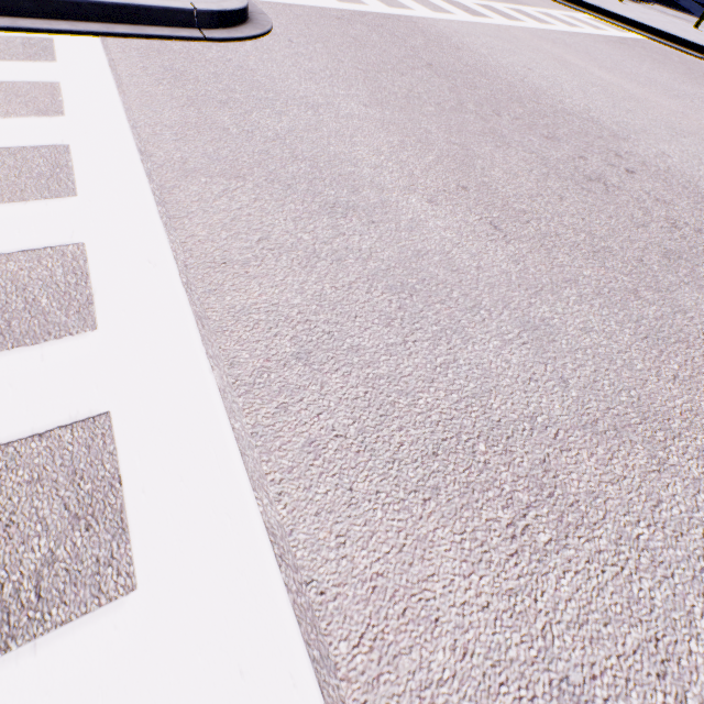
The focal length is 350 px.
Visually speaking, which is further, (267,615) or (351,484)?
(351,484)

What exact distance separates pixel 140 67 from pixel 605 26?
1674 cm

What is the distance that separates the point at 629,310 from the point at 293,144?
3580 millimetres

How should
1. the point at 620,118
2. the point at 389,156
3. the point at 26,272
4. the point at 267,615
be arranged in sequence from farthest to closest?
1. the point at 620,118
2. the point at 389,156
3. the point at 26,272
4. the point at 267,615

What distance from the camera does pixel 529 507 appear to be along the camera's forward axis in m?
1.82

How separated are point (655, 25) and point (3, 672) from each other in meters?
21.4

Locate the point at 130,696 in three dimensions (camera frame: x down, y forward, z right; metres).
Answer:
(1.18, 1.21, -0.76)

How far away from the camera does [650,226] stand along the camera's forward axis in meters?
3.93

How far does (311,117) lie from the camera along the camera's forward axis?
4230 mm

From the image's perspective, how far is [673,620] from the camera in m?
1.61

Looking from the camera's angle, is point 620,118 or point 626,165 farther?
point 620,118

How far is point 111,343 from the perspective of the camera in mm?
2002

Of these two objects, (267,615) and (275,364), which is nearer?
(267,615)

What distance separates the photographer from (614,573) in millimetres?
1690

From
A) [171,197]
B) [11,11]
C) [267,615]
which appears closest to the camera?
[267,615]

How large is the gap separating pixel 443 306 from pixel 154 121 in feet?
11.4

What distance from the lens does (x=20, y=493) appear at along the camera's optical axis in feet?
4.95

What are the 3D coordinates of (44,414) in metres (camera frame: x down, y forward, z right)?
(0.30, 1.72, -1.50)

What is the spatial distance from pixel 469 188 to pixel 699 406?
9.07ft

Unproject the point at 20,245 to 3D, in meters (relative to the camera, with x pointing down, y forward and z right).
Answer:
(-0.70, 2.32, -2.19)

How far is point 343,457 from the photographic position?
182cm

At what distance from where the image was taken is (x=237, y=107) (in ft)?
13.4

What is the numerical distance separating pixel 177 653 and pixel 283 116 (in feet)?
15.8
